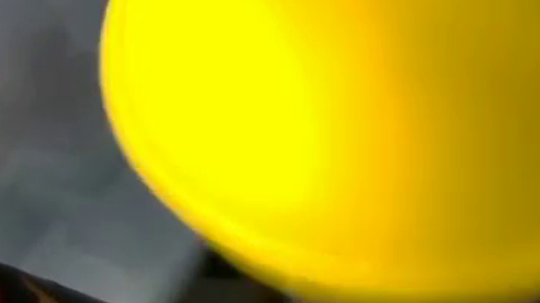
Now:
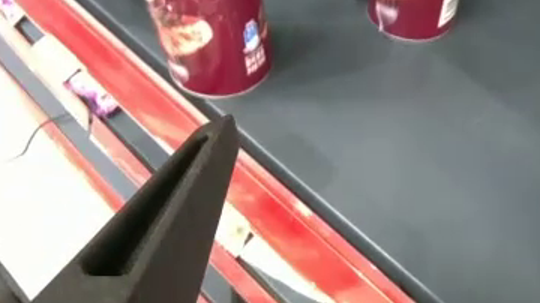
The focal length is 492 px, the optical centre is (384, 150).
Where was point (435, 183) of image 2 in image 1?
out of view
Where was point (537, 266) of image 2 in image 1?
out of view
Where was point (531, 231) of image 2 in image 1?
out of view
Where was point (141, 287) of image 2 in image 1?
on the gripper
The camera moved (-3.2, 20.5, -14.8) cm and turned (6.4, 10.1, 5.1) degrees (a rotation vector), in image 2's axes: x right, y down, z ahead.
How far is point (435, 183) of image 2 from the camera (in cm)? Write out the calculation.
In image 1: out of view, so can't triangulate
Depth: about 27.6 cm
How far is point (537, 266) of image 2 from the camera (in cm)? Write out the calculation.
In image 1: out of view, so can't triangulate
Depth: about 25.3 cm
